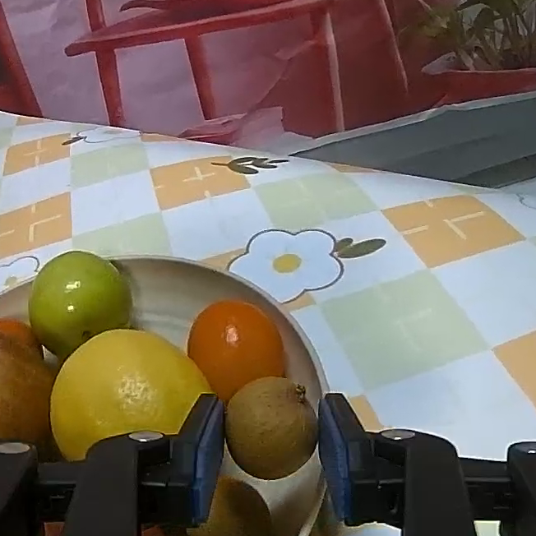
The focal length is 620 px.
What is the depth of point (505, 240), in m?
0.286
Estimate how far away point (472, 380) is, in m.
0.227
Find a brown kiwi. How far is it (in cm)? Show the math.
Location: (271, 427)
Edges: (271, 376), (271, 479)
Span in the image = 479 - 376 = 103 px
Physical span ≈ 2.3 cm
Depth = focal length × physical span / span in the image = 620 × 2.3 / 103 = 13.8 cm
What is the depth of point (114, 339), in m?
0.196
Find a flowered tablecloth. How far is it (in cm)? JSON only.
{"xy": [518, 340], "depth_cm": 23.7}
